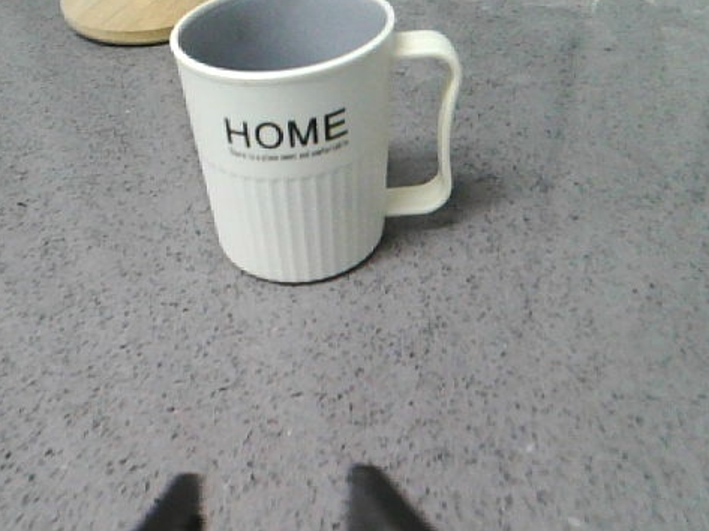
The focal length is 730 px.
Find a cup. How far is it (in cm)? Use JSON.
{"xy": [275, 162], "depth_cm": 25.5}
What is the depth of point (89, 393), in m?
0.271
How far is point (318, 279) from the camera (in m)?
0.299
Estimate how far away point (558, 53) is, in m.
0.419
